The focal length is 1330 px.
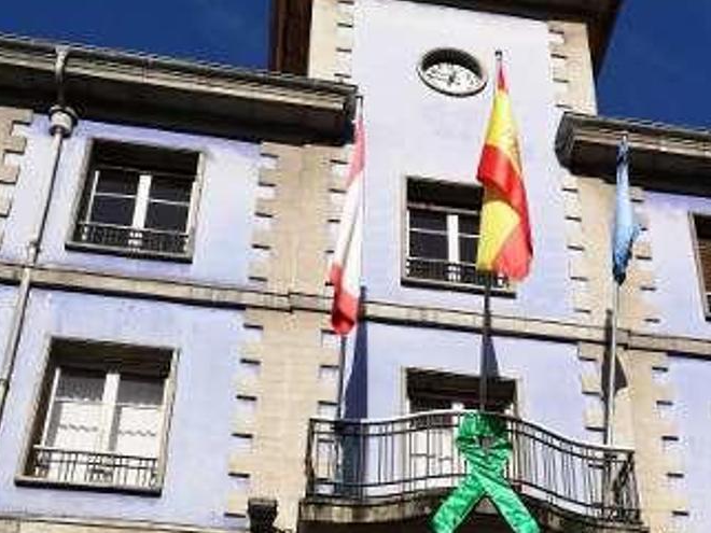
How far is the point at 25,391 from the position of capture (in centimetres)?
1394

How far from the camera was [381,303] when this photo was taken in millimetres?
15455

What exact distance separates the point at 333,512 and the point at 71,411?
3272mm

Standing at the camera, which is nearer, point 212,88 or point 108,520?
point 108,520

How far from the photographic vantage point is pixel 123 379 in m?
14.7

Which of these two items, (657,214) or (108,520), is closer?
(108,520)

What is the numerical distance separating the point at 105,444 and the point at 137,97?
199 inches

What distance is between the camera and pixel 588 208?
17140 mm

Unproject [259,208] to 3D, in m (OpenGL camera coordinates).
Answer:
(-1.17, 0.71, -16.20)

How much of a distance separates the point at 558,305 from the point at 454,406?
1.95 metres

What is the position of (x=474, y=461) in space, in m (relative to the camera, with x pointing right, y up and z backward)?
(1.17, -1.92, -13.17)

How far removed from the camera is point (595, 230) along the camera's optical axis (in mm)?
16859

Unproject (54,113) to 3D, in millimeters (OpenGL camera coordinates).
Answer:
(-3762, 1911, -16654)

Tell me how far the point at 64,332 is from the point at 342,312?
309 centimetres

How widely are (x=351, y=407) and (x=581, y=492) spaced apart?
2.59 meters

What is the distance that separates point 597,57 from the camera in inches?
825

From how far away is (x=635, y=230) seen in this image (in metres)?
15.7

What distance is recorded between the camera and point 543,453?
14.1 m

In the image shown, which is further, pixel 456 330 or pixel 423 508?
pixel 456 330

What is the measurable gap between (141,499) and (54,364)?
6.79ft

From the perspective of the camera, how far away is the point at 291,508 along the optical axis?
1337 cm
